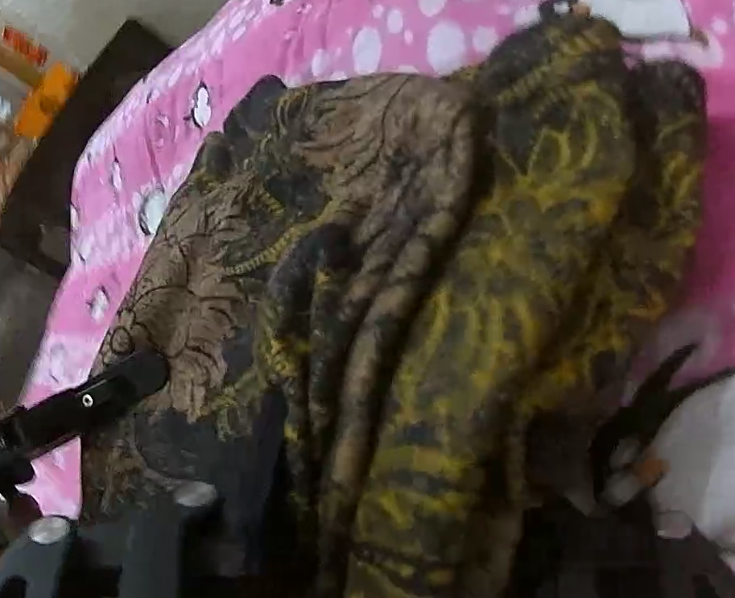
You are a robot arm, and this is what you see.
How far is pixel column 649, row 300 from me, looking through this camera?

It's about 8.3 cm away.

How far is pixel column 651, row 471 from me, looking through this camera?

It's about 8.4 cm away.

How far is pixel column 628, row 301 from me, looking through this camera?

It's about 8.4 cm away.

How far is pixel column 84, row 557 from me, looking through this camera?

It's about 6.8 cm away.

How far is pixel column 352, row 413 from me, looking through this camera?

It's about 8.9 cm away.

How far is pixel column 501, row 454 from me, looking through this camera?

It's about 7.6 cm away.

